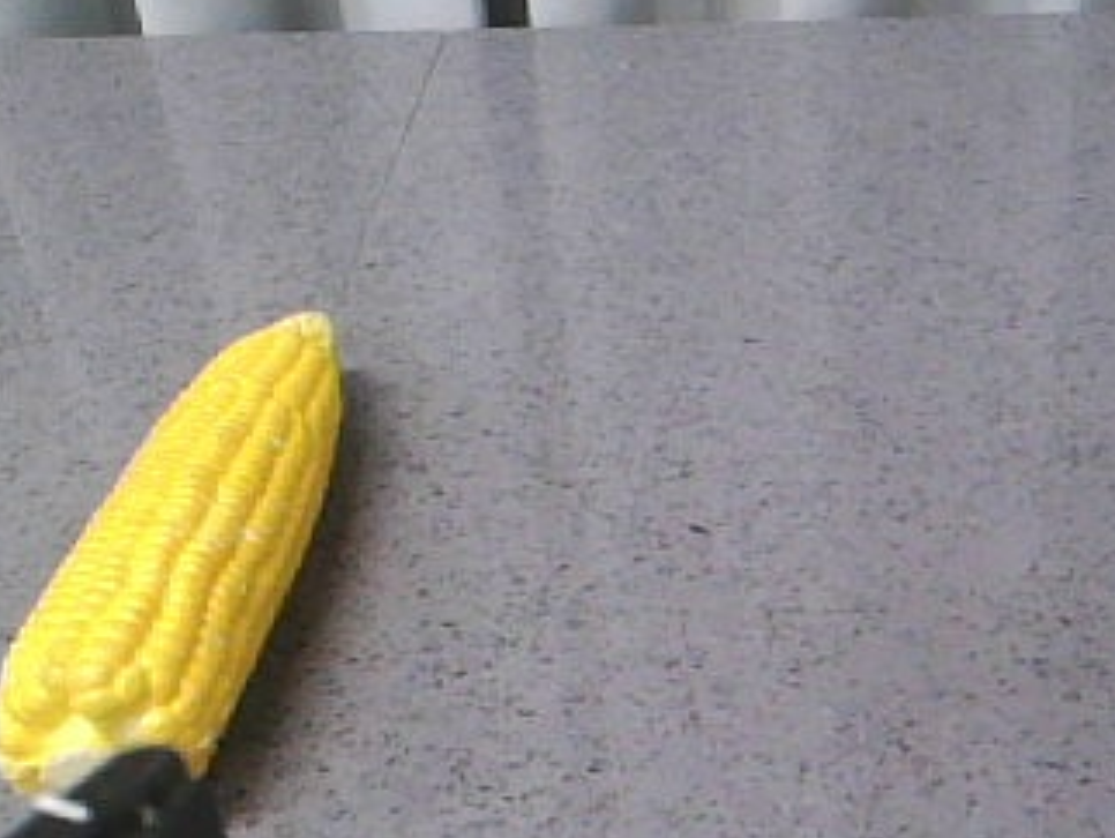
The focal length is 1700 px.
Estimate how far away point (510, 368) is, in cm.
52.8
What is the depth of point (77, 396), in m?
0.522
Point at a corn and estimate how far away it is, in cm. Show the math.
Pixel: (140, 638)
Opposite edges: (93, 517), (279, 603)
Span in the image = √((279 − 93)² + (603 − 517)²) = 205 px
True span ≈ 4.6 cm
Distance = focal length × true span / span in the image = 1700 × 4.6 / 205 = 38.1 cm
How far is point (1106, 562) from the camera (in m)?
0.442
